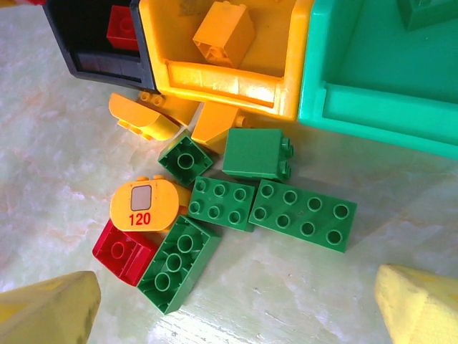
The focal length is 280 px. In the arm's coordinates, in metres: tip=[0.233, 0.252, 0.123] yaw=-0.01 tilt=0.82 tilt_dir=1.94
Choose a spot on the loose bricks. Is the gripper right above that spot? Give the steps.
Loose bricks: at (222, 204)
Spot straight below the gripper: (296, 270)
Offset right in the picture ≈ -0.043 m
Offset up in the picture ≈ 0.046 m
Picture right, in the arm's axes = (cos(yaw), sin(yaw)) = (cos(-0.01), sin(-0.01)) = (1.000, -0.010)
Picture up, in the arm's axes = (-sin(yaw), cos(yaw)) = (0.010, 1.000)
Move = offset right * picture right + offset up * picture up = -0.043 * (1.000, -0.010) + 0.046 * (0.010, 1.000) = (-0.043, 0.046) m
New position = tip + move = (0.233, 0.252) + (-0.043, 0.046) = (0.190, 0.298) m
Distance to move = sqrt((-0.043)^2 + 0.046^2) = 0.063 m
Lined up (within 0.02 m)? 0.063 >= 0.02, so no
